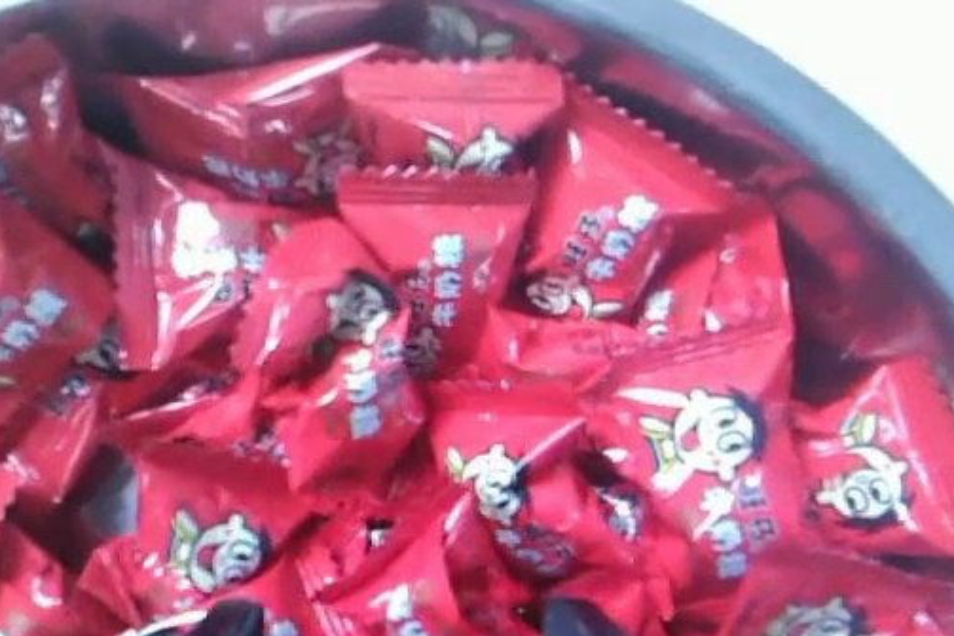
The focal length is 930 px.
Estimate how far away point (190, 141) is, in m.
0.139
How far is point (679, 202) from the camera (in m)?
0.135
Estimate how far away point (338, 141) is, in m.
0.137
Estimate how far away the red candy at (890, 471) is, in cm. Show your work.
Physical size ≈ 2.7 cm
Edges: (858, 383), (920, 555)
Size in the image = √((920 − 858)² + (555 − 383)²) = 183 px
Depth = focal length × physical size / size in the image = 930 × 2.7 / 183 = 13.7 cm
